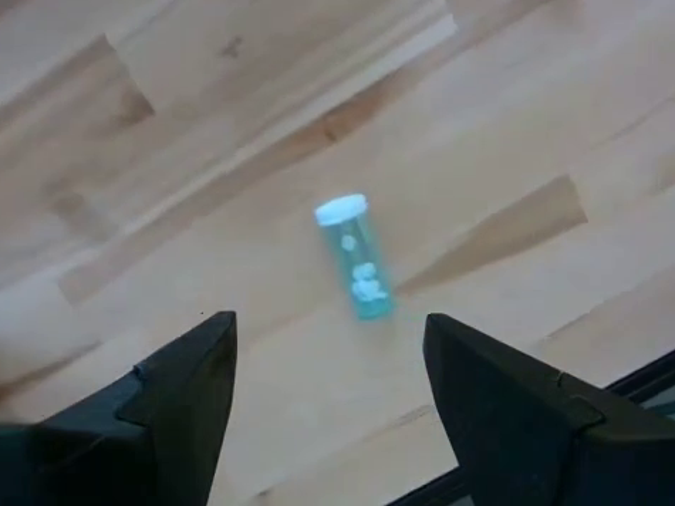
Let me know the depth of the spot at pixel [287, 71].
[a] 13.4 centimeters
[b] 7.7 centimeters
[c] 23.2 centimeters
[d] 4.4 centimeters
c
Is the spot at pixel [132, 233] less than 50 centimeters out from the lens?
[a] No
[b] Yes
b
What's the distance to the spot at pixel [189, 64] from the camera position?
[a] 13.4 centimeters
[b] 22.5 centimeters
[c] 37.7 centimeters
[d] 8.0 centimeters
b
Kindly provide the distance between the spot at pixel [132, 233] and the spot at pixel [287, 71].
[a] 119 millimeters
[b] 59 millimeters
a
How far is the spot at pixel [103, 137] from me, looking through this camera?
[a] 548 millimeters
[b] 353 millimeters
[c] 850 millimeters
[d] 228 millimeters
d
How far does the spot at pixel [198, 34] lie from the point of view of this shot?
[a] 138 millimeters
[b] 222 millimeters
b
